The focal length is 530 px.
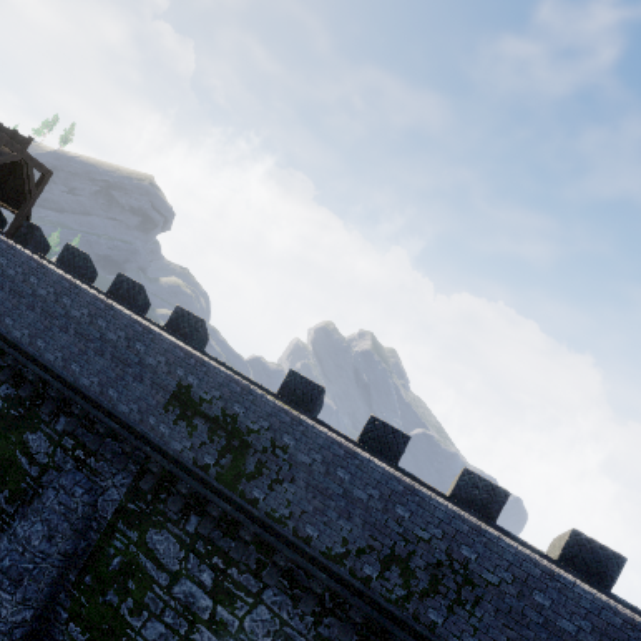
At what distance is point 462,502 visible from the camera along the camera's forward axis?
1618 cm

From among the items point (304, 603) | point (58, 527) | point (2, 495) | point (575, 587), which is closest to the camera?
point (575, 587)

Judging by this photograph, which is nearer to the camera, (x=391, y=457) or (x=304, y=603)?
(x=304, y=603)

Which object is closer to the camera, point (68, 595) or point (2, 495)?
point (68, 595)

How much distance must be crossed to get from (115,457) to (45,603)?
4.17 meters

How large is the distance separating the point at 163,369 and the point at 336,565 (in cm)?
647

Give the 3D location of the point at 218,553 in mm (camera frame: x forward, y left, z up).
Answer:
(13165, 2630, -5866)

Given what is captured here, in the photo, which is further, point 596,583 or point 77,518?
point 596,583

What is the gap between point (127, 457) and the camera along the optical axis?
14.0 metres

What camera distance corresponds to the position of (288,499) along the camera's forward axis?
12749mm

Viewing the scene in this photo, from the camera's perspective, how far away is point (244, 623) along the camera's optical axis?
12700mm

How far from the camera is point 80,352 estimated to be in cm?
1458

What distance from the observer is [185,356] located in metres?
14.0

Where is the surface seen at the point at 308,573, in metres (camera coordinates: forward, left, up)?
(12.77, 0.38, -6.01)

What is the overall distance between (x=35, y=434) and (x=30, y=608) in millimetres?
4601

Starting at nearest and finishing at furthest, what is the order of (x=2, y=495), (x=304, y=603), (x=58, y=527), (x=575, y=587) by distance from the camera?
(x=575, y=587)
(x=304, y=603)
(x=58, y=527)
(x=2, y=495)

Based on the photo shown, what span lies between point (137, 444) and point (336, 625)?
6.50 m

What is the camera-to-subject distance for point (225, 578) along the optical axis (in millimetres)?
13005

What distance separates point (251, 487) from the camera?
12942 millimetres

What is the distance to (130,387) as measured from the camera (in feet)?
46.1

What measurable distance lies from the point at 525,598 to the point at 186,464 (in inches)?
312

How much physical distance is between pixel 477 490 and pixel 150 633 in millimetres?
9731

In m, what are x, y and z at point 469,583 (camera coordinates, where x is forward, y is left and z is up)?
(11.80, -2.99, -5.51)
